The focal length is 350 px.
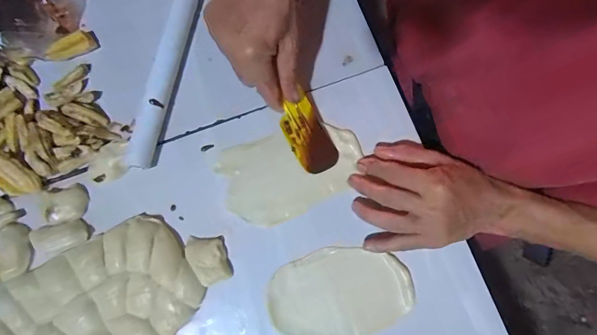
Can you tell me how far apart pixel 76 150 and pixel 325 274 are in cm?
29.2

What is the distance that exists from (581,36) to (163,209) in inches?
14.69

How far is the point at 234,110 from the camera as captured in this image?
1.800 ft

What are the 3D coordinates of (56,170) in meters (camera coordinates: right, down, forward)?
(-0.258, 0.004, 0.369)

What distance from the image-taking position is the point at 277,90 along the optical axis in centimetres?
32.4

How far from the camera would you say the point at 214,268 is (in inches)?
13.66

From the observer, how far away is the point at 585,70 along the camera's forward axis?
0.702 feet

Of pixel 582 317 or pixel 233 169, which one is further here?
pixel 582 317

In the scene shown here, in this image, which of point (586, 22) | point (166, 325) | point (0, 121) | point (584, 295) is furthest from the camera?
point (584, 295)

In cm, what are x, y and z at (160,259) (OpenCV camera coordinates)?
(-13.7, 9.1, 34.4)

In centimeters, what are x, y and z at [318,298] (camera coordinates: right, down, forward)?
(2.0, 13.2, 35.0)

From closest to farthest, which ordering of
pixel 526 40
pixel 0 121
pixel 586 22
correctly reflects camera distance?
pixel 586 22 → pixel 526 40 → pixel 0 121

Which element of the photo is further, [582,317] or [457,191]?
[582,317]

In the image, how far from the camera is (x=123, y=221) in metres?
0.364

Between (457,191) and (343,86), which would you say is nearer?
(457,191)

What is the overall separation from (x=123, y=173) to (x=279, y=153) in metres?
0.167

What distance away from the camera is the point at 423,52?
34.7 cm

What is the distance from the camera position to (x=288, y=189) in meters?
0.371

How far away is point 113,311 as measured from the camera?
33.3cm

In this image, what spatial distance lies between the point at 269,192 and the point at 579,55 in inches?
10.76

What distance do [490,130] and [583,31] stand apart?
109 mm

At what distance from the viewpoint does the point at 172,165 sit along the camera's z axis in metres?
0.376

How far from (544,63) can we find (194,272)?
0.340 m
